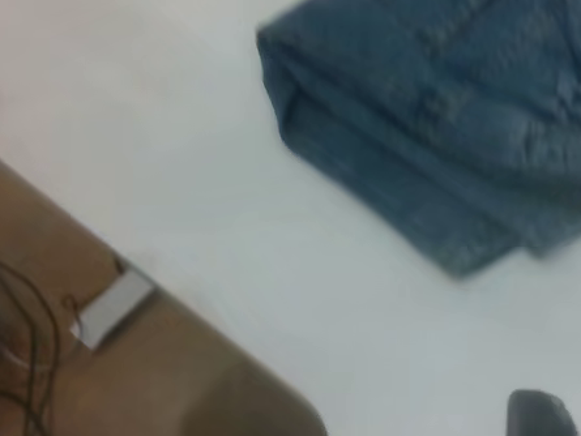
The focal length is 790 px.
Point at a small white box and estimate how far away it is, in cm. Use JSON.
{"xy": [109, 304], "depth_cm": 50.6}
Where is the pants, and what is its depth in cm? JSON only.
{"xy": [490, 82], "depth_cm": 55.1}
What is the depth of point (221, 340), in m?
0.496
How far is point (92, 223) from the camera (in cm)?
53.2
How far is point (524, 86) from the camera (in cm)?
55.1
